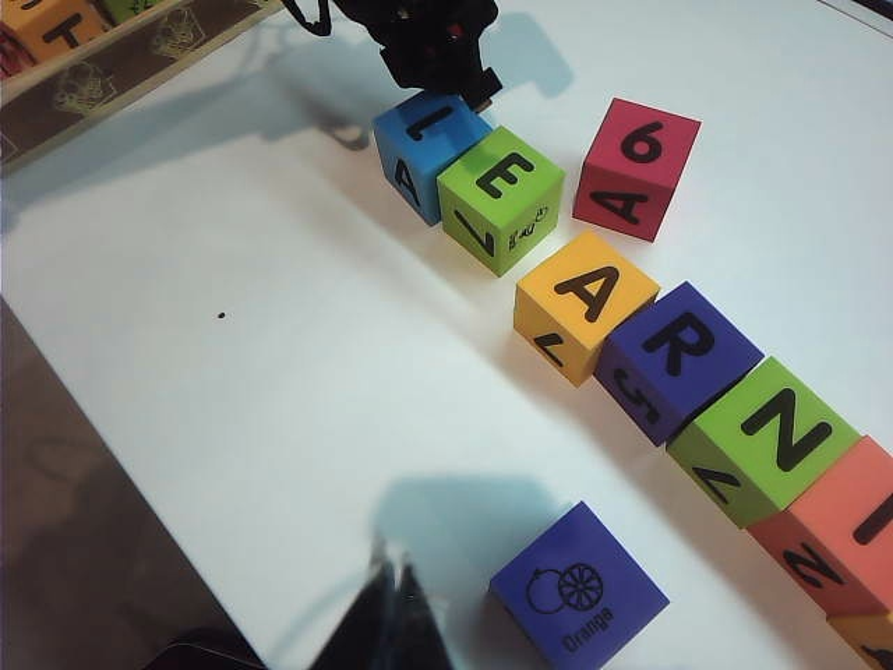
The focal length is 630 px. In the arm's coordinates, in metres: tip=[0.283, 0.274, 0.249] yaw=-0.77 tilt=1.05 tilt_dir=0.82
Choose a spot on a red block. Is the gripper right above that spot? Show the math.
Red block: at (638, 168)
Going straight down, the gripper lands at: (457, 646)
Error right in the picture ≈ 0.096 m
Error up in the picture ≈ 0.230 m
Picture right, in the arm's axes = (cos(yaw), sin(yaw)) = (cos(-0.77), sin(-0.77)) = (0.718, -0.696)
Picture up, in the arm's axes = (-sin(yaw), cos(yaw)) = (0.696, 0.718)
Move = error right · picture right + error up · picture up = 0.096 · (0.718, -0.696) + 0.230 · (0.696, 0.718) = (0.229, 0.098) m
Goal = tip + move = (0.283, 0.274) + (0.229, 0.098) = (0.512, 0.372) m
Distance to move = √(0.229² + 0.098²) = 0.249 m
Lined up (within 0.02 m)? 0.249 ≥ 0.02, so no
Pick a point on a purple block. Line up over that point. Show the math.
Purple block: at (578, 592)
Going straight down, the gripper lands at: (457, 646)
Error right in the picture ≈ 0.050 m
Error up in the picture ≈ 0.018 m
Picture right, in the arm's axes = (cos(yaw), sin(yaw)) = (cos(-0.77), sin(-0.77)) = (0.718, -0.696)
Picture up, in the arm's axes = (-sin(yaw), cos(yaw)) = (0.696, 0.718)
Move = error right · picture right + error up · picture up = 0.050 · (0.718, -0.696) + 0.018 · (0.696, 0.718) = (0.048, -0.022) m
Goal = tip + move = (0.283, 0.274) + (0.048, -0.022) = (0.331, 0.252) m
Distance to move = √(0.048² + (-0.022)²) = 0.053 m
Already lined up (within 0.02 m)? 0.053 ≥ 0.02, so no
